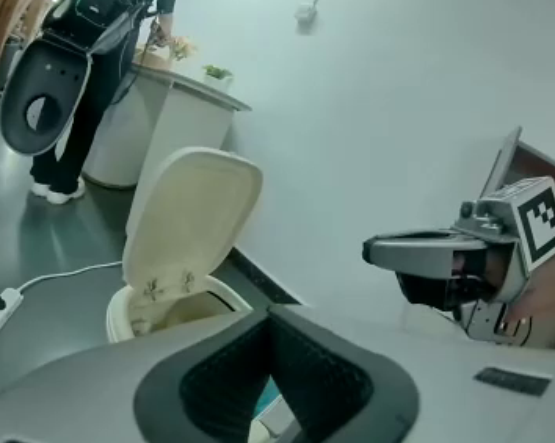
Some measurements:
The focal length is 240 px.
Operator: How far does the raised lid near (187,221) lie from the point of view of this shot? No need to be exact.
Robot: about 14 inches
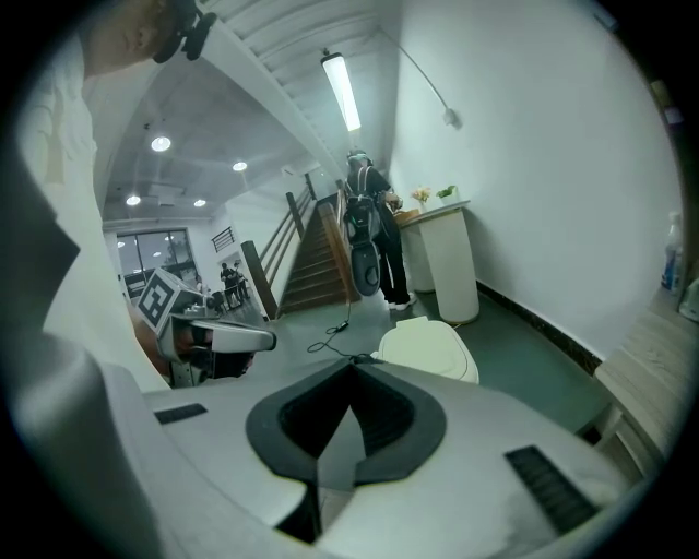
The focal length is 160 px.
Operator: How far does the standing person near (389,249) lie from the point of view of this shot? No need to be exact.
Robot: about 57 inches
